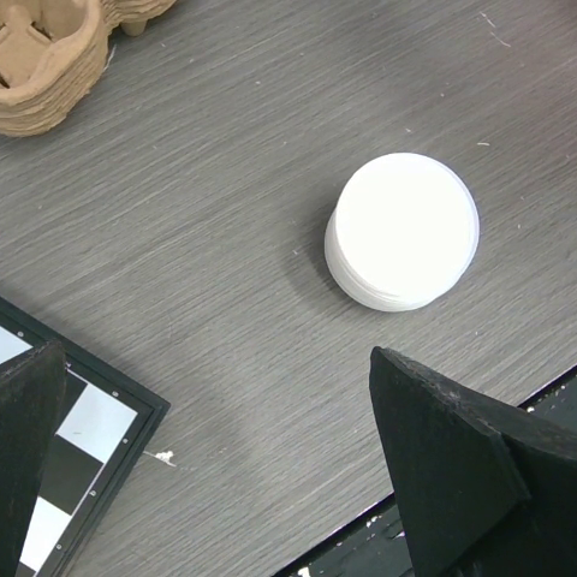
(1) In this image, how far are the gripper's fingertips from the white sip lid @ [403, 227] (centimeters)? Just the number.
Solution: 21.5
